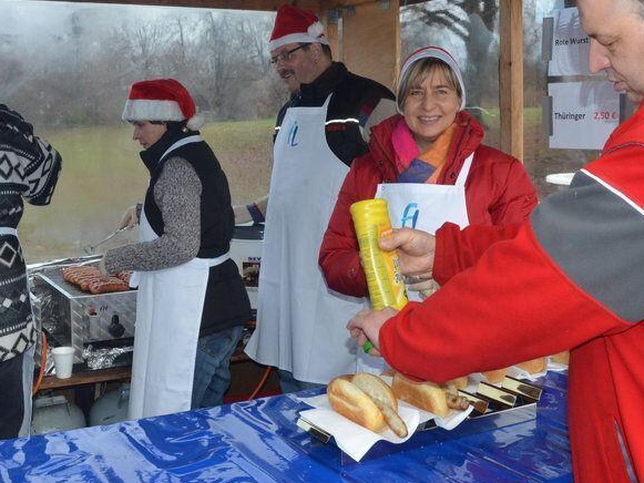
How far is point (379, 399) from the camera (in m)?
1.782
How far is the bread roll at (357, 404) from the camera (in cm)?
177.7
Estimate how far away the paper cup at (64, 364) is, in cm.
369.7
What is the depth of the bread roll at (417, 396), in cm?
181.2
